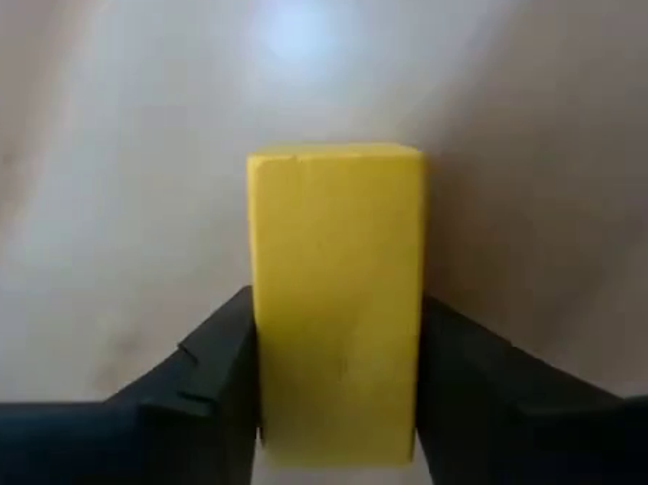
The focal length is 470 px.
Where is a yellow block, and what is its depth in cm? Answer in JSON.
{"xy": [334, 195], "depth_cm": 7.8}
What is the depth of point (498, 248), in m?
0.10
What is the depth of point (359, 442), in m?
0.09
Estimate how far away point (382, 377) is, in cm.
8.5
